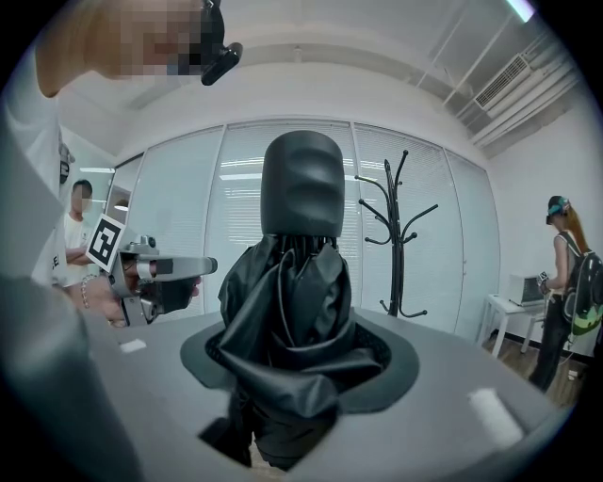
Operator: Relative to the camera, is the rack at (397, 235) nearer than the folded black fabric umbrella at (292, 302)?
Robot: nope
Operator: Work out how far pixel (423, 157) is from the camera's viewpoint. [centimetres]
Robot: 115.8 centimetres
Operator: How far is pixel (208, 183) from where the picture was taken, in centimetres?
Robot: 117.2 centimetres
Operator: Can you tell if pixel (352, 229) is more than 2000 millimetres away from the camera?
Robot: nope
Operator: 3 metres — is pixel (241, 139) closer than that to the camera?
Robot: yep
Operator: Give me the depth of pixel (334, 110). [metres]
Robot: 1.207 metres
